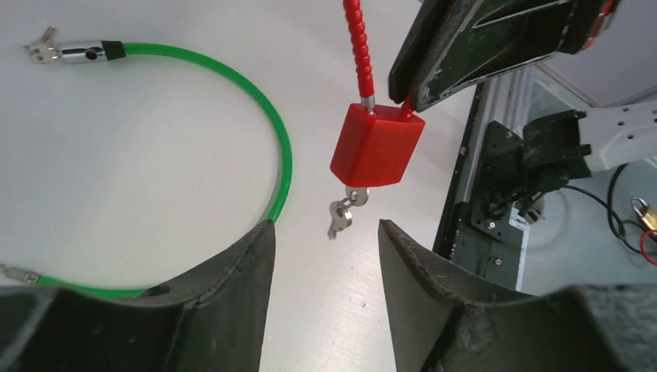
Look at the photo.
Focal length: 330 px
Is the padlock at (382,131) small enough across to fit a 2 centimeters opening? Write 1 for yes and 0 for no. 0
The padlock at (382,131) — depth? 12.7 centimeters.
